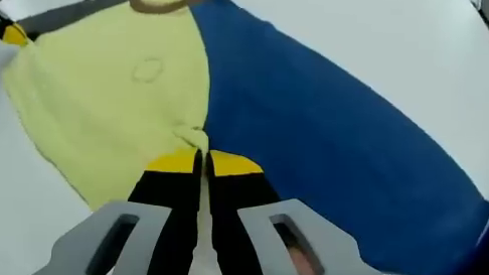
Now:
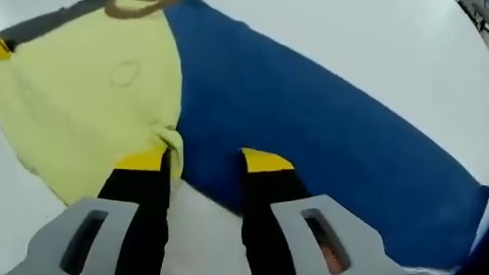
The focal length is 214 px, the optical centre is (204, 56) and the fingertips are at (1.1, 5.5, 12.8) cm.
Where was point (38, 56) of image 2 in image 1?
[60, 48]
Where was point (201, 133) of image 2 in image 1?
[227, 134]
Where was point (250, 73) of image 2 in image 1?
[275, 74]
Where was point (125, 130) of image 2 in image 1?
[147, 128]
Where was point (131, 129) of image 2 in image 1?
[153, 127]
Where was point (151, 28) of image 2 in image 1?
[177, 25]
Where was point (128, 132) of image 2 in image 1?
[150, 130]
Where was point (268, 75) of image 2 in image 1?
[293, 76]
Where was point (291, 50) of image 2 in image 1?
[316, 53]
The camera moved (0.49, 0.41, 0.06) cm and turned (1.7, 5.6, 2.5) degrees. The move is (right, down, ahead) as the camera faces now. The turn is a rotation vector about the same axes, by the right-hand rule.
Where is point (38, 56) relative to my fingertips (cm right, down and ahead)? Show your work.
Match in image 1: (60, 48)
Lens distortion: too large to triangulate
Depth by eye ≈ 23.2 cm
Right of the camera ≈ -23.0 cm
Down from the camera ≈ 0.0 cm
Offset = (right, down, depth) - fingertips = (-23.0, 0.0, 23.2) - (1.1, 5.5, 12.8) = (-24.1, -5.5, 10.4) cm
Is that point where the fingertips would close? no
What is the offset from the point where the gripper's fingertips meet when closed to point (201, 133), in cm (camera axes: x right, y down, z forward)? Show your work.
Match in image 1: (227, 134)
Lens distortion: small
Without the rotation = (227, 134) rotated by (-1.7, -5.6, -2.5) degrees = (210, 140)
Parallax in x = 210 - 201 = 9 px, too small to triangulate
Depth by eye ≈ 13.3 cm
Right of the camera ≈ -0.2 cm
Down from the camera ≈ 5.0 cm
Offset = (right, down, depth) - fingertips = (-0.2, 5.0, 13.3) - (1.1, 5.5, 12.8) = (-1.3, -0.5, 0.5) cm
Is that point where the fingertips would close? maybe
